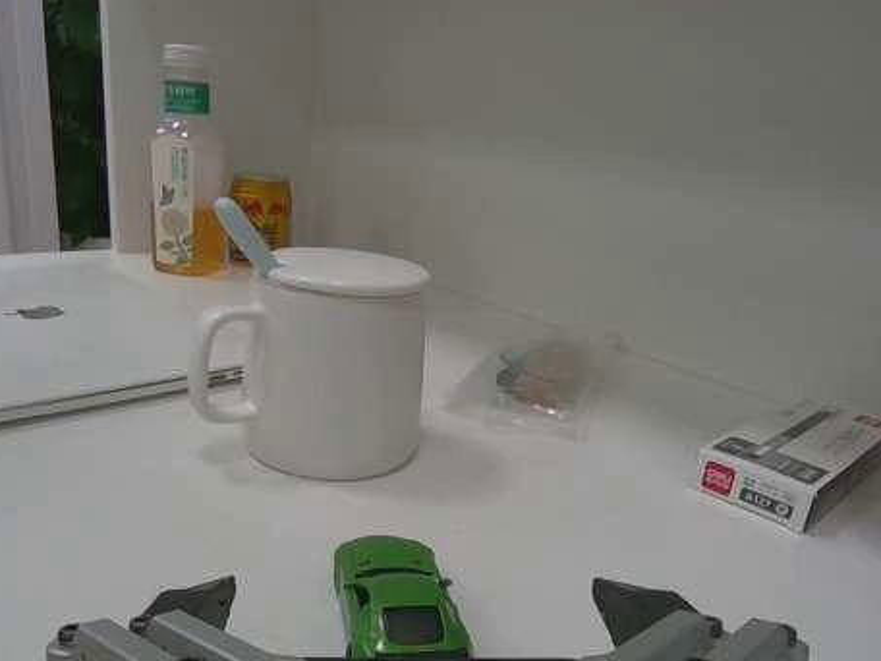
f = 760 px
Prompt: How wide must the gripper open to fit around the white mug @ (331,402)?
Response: roughly 10.8 cm

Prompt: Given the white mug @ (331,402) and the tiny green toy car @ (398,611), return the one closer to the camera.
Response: the tiny green toy car

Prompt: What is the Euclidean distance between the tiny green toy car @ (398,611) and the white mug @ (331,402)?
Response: roughly 13.5 cm

